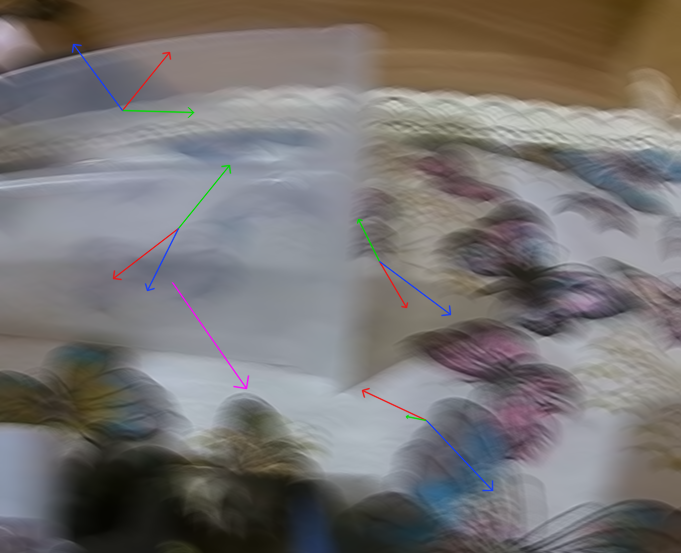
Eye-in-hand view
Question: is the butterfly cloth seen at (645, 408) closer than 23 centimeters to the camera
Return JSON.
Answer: {"result": true}

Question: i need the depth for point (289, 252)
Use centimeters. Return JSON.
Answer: {"result_cm": 12.3}

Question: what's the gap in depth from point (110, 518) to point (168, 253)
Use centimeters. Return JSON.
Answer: {"result_cm": 2.8}

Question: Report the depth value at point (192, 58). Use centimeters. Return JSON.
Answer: {"result_cm": 24.6}

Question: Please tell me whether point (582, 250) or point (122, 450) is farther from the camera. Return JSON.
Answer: {"result": "point (582, 250)"}

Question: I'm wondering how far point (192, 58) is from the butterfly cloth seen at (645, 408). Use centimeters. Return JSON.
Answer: {"result_cm": 26.2}

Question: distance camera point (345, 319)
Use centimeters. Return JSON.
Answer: {"result_cm": 13.6}

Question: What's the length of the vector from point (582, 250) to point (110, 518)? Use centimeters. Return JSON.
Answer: {"result_cm": 21.4}

